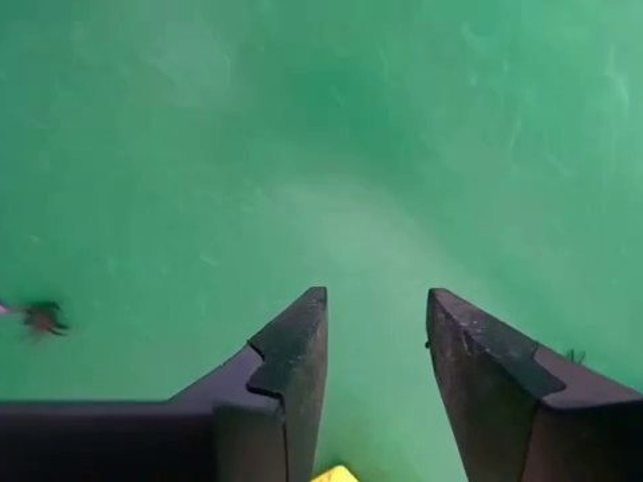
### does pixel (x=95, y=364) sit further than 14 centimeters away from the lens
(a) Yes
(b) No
a

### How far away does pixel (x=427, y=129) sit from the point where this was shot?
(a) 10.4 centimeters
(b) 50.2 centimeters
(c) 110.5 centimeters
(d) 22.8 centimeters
d

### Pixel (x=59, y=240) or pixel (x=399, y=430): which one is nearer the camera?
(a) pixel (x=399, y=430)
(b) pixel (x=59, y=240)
b

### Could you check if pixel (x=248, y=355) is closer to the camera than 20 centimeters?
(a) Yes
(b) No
a

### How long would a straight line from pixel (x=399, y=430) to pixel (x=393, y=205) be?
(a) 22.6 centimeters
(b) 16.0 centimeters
b

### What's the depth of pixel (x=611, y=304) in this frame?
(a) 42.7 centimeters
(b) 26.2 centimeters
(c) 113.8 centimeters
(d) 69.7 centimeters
b

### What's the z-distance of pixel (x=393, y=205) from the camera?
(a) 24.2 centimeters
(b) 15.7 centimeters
a

